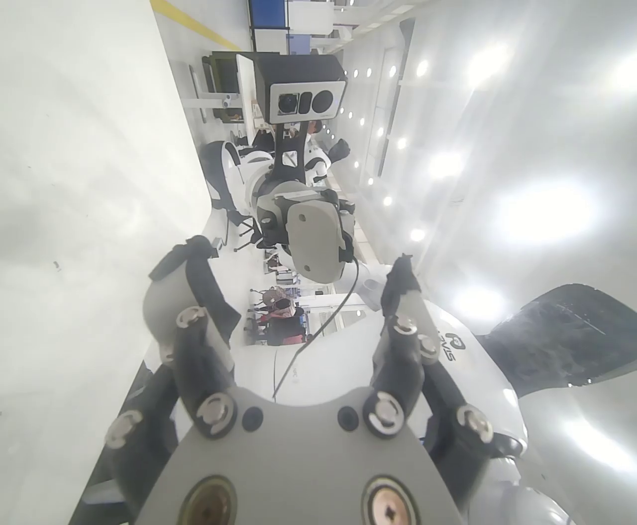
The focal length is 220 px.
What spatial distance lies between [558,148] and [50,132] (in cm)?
477.5

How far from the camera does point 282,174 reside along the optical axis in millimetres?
247

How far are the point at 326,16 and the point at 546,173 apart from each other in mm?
5362

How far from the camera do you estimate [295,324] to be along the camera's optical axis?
3943 mm

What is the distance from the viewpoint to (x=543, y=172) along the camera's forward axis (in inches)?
123.64

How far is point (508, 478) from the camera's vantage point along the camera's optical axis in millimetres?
324

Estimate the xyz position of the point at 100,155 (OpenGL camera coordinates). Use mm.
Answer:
(-294, 150, -317)

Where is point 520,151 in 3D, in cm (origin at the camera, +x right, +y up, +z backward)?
(321.8, 164.1, -332.9)

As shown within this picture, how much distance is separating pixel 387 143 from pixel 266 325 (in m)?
5.41

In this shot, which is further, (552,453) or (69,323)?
(552,453)

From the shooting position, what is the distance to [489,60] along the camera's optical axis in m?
3.58

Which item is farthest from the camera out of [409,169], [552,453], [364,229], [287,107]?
[364,229]

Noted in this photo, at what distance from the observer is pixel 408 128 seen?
5.11m

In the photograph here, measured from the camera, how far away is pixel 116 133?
0.35m

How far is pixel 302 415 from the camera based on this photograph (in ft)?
0.19

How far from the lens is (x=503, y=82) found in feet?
11.29

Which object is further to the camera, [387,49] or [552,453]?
[387,49]

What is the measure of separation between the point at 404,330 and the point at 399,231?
19.985ft

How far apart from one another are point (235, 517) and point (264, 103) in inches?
8.21

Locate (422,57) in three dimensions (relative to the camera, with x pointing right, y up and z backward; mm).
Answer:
(2421, 4233, -4616)

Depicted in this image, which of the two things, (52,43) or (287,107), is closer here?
(287,107)

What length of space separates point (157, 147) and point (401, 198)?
5874 millimetres

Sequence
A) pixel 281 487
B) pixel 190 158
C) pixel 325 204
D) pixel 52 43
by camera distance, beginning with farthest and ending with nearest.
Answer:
pixel 190 158, pixel 52 43, pixel 325 204, pixel 281 487
